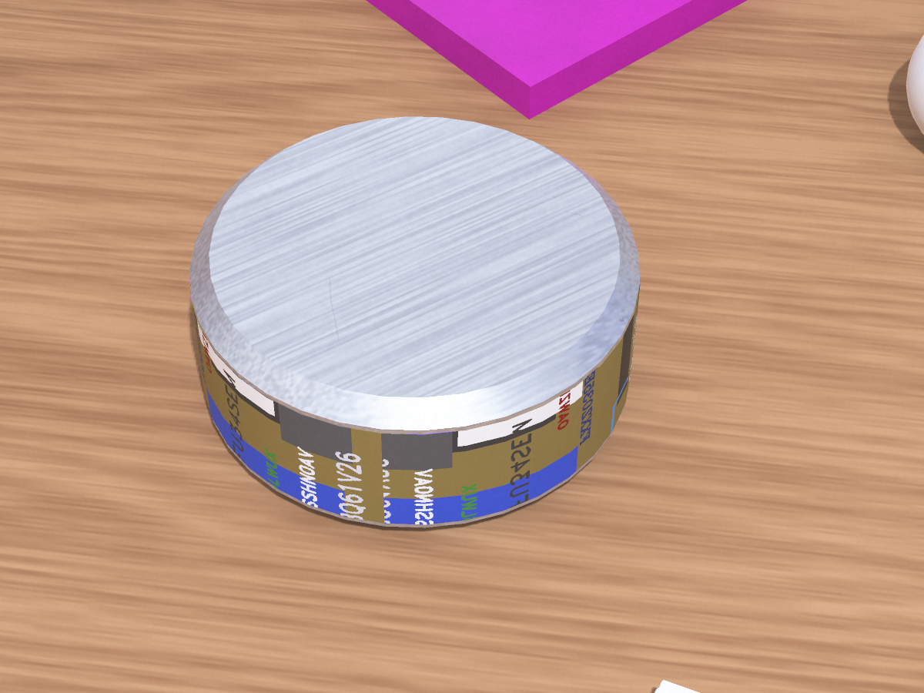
- pixel x=393, y=127 depth estimate: 15 in
- the can @ x=415, y=320 distance to camera: 13 in
- pixel x=48, y=540 or pixel x=535, y=139 nearer camera: Pixel x=48, y=540
- pixel x=775, y=504 depth (from camera): 14 in
- lens-to-pixel x=370, y=477 distance: 13 in
- pixel x=370, y=477 ↔ the can @ x=415, y=320 distance: 1 in
- pixel x=468, y=106 to pixel x=48, y=540 dist: 6 in
- pixel x=468, y=106 camera depth: 17 in
